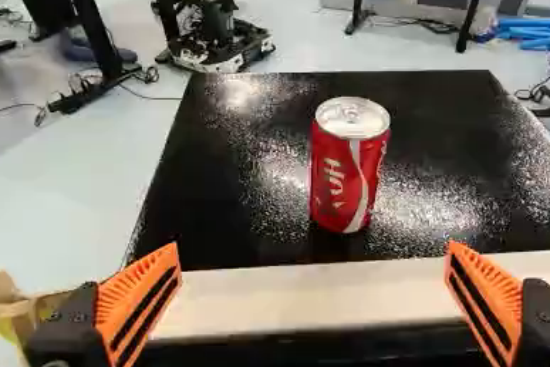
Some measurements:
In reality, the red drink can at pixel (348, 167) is 5.7 cm wide.
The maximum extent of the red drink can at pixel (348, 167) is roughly 11.6 cm.
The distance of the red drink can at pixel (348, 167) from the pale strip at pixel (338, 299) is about 9.9 cm.
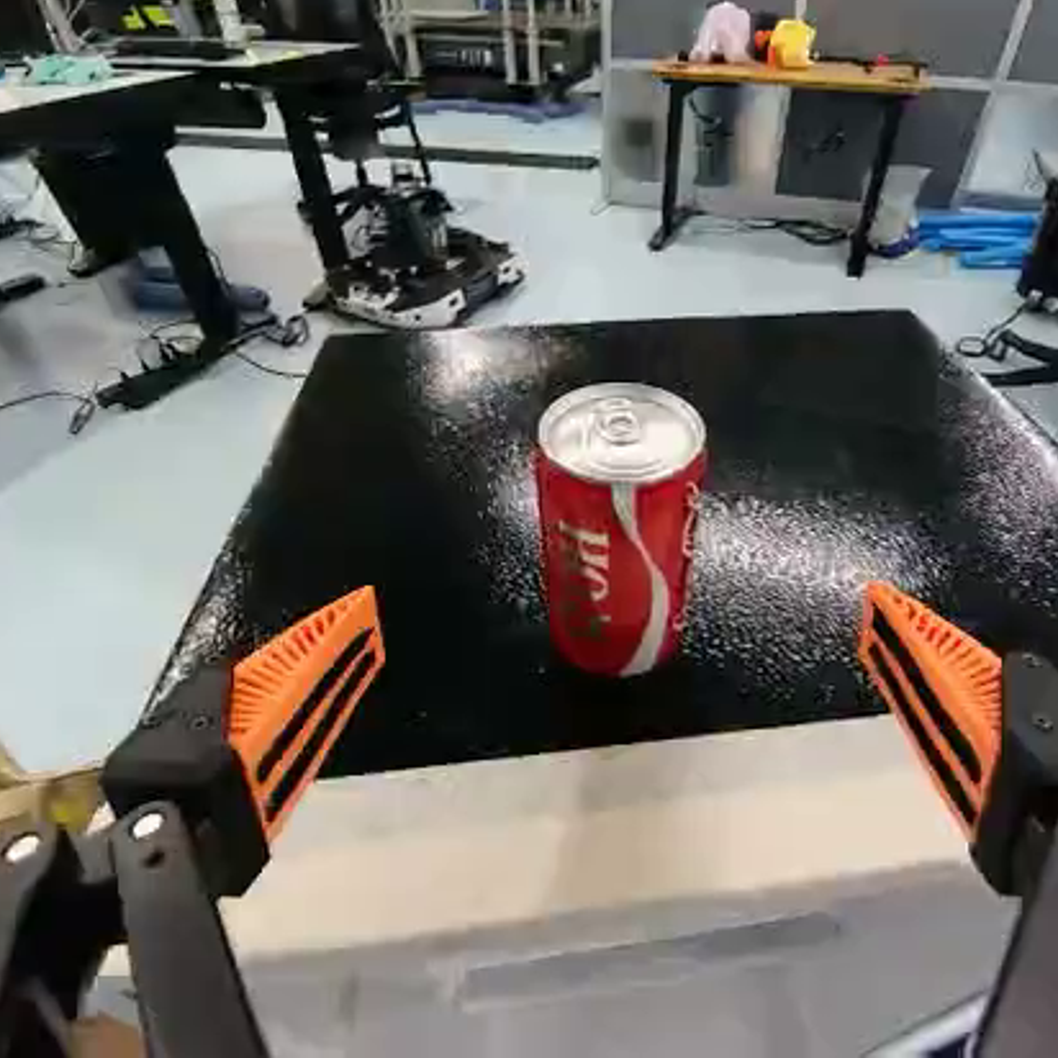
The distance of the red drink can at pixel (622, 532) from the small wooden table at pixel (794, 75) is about 255.4 cm.
